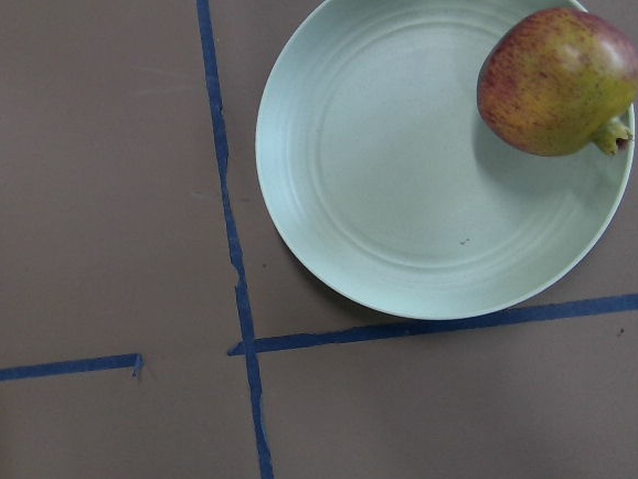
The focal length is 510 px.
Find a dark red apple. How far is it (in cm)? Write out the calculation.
Pixel: (557, 81)
Opposite edges: (549, 156), (568, 9)
Apparent size = sqrt((568 - 549)**2 + (156 - 9)**2) = 148 px
True size ~ 7.7 cm
Depth = focal length * true size / apparent size = 510 * 7.7 / 148 = 26.5 cm
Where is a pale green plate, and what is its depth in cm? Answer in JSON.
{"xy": [408, 187], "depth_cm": 34.6}
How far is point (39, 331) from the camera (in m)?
0.424
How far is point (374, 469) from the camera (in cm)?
35.5
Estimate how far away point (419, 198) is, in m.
0.344
